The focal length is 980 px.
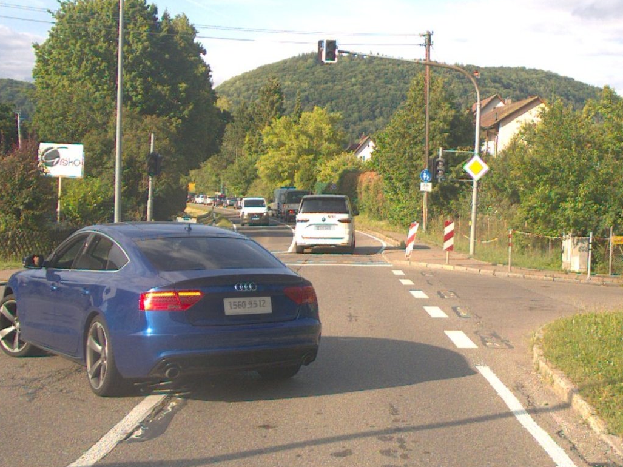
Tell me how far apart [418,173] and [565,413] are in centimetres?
4422

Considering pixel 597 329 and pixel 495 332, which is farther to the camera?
pixel 495 332

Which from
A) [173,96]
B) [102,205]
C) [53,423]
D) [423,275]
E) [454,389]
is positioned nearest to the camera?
[53,423]

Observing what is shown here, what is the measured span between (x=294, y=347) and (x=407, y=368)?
7.22 ft

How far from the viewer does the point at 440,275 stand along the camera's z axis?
23373 mm

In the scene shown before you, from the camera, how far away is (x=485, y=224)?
40.0 meters

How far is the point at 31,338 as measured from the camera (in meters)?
10.6

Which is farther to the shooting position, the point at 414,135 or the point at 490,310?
the point at 414,135

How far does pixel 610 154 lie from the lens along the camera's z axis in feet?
109

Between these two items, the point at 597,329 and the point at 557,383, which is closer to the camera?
the point at 557,383

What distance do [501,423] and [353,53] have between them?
942 inches

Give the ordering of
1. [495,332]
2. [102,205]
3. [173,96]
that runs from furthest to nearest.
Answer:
[173,96] > [102,205] > [495,332]

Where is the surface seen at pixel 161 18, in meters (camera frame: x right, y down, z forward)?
(-11.12, -15.27, 73.45)

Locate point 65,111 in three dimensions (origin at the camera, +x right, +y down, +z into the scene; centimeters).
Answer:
(-1359, -646, 5528)

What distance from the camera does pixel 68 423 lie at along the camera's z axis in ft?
23.8

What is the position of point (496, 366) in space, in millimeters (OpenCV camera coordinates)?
(1849, 1267, 9740)

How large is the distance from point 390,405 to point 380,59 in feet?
76.7

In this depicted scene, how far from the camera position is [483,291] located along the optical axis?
63.0 ft

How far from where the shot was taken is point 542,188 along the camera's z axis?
27073mm

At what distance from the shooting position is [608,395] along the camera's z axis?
7.76 m

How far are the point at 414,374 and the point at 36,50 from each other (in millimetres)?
67252

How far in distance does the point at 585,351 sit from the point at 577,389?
1.96 m

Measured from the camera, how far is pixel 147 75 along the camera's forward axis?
6995cm
